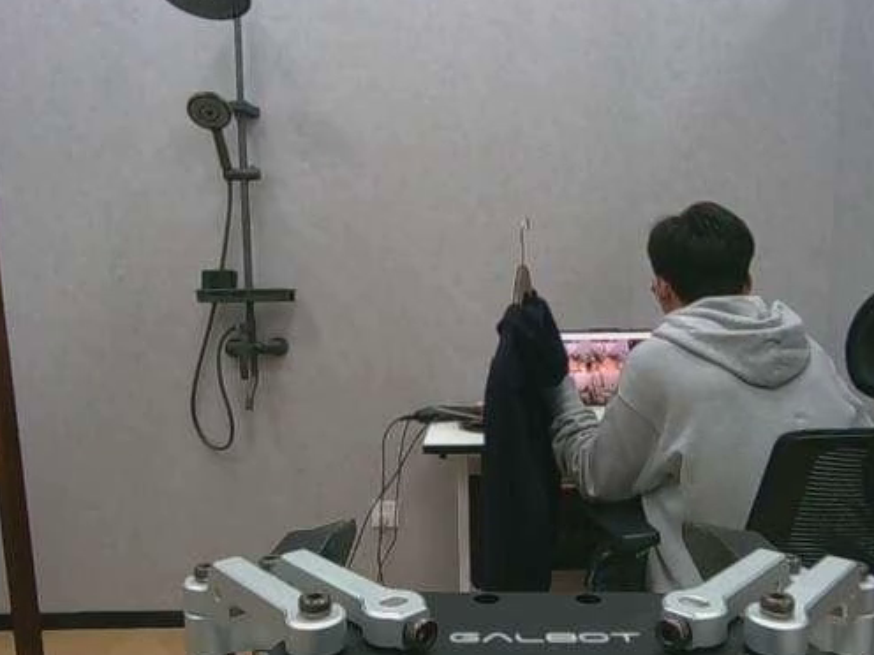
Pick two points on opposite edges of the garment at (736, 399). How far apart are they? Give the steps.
Physical size ≈ 45.9 cm
Endpoints: (606, 499), (813, 342)
Size in pixels = √((813 - 606)² + (499 - 342)²) = 260 px
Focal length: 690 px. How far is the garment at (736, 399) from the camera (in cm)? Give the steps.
Distance from the camera = focal length × physical size / size in pixels = 690 × 45.9 / 260 = 121.8 cm
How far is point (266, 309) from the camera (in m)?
2.187
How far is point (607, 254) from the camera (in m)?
2.170
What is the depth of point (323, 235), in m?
2.159
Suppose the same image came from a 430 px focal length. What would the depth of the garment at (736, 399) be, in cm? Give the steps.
Distance from the camera = focal length × physical size / size in pixels = 430 × 45.9 / 260 = 75.9 cm
